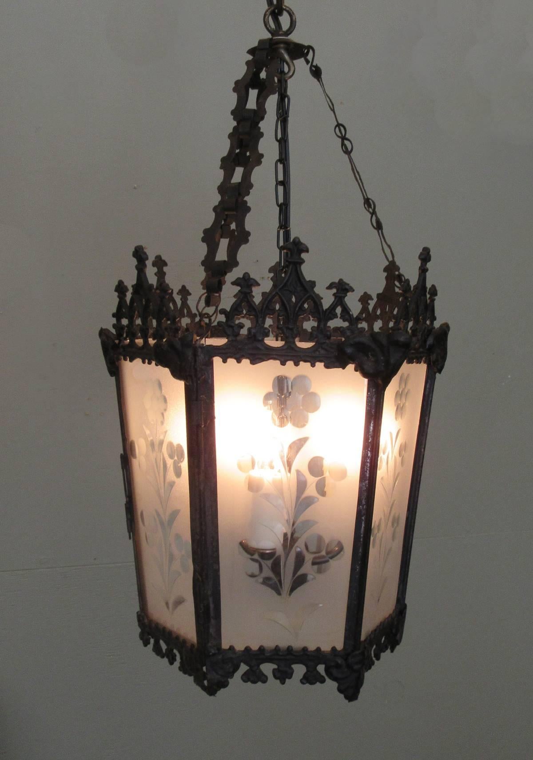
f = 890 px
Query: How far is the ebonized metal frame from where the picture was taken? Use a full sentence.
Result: The range from the camera to the ebonized metal frame is 78.7 cm.
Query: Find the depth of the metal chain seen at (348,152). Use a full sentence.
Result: The metal chain seen at (348,152) is at a depth of 82.7 cm.
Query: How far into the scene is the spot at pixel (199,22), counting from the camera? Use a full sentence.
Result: Seen from the camera, the spot at pixel (199,22) lies at a depth of 107.6 cm.
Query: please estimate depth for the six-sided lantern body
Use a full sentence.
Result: Seen from the camera, the six-sided lantern body lies at a depth of 74.6 cm.
